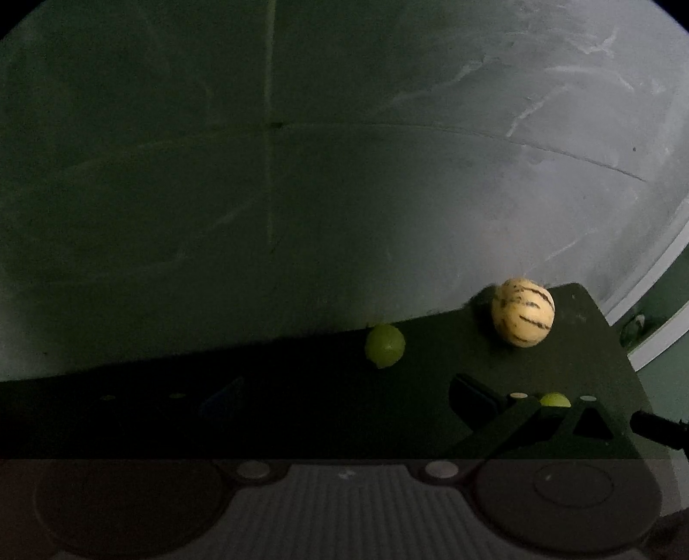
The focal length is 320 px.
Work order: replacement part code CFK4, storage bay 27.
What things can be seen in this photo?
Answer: There is a striped yellow round object, a green round object, part of another yellow-green object, a dark surface, a grey wall-like surface and parts of a dark gripper.
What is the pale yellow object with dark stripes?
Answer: It looks like a small round melon or gourd.
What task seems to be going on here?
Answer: The gripper seems to be getting ready to pick up round, fruit-like items from a dark surface.
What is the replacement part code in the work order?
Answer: CFK4
How much distance separates the camera from the dark table @ (431, 345) (mm)? Just the number.
Answer: 219
